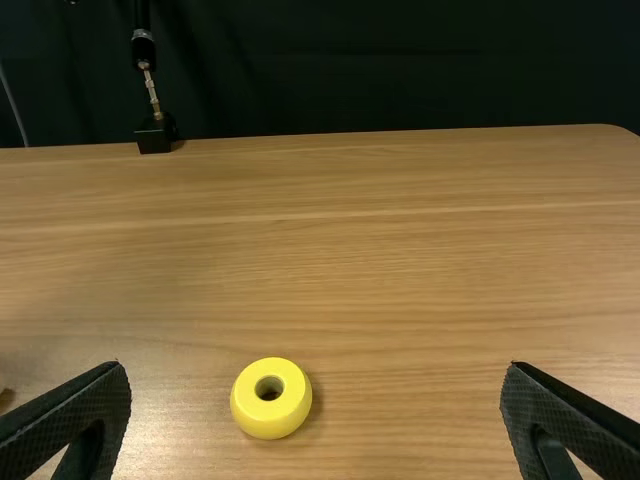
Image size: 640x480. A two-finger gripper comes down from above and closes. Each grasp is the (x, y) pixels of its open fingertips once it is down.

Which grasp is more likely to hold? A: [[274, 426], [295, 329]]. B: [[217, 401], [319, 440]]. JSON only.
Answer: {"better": "B", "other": "finger_hits_object"}

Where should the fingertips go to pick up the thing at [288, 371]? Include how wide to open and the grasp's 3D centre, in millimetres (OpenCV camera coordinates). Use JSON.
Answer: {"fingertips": [[216, 418], [328, 390]], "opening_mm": 70, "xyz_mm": [-25, 101, 239]}

